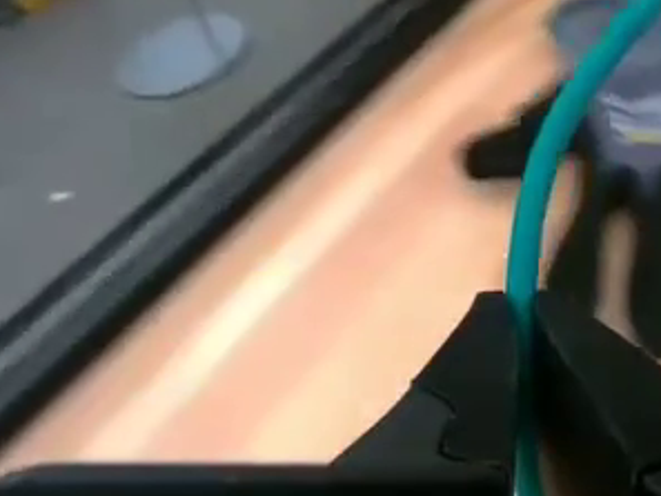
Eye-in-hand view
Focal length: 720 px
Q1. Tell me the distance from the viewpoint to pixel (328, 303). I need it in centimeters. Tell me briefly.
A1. From where the picture was taken, pixel (328, 303) is about 33.6 cm away.

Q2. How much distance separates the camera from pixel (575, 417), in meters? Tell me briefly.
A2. From where the picture was taken, pixel (575, 417) is about 0.071 m away.

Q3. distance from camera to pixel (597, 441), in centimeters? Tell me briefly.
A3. Seen from the camera, pixel (597, 441) lies at a depth of 6.4 cm.

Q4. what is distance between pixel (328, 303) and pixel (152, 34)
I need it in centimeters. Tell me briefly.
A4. The 3D distance between pixel (328, 303) and pixel (152, 34) comes to 223.6 cm.

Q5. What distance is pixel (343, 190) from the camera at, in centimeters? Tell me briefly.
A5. Pixel (343, 190) appears at a camera distance of 38.2 cm.

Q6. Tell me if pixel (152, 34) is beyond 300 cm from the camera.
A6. no

